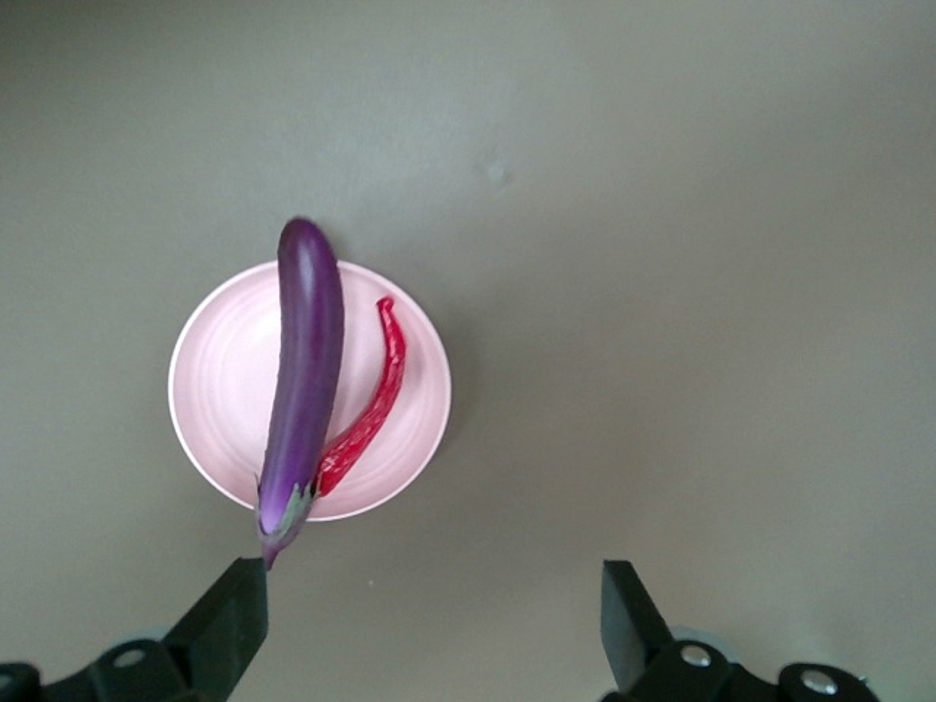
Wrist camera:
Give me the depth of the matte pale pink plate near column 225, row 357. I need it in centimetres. 42 centimetres
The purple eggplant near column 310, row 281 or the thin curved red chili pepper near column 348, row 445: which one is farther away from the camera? the thin curved red chili pepper
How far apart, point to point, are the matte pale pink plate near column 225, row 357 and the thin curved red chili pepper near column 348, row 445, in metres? 0.11 metres
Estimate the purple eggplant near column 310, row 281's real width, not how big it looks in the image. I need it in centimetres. 4 centimetres
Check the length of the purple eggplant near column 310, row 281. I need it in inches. 9 inches
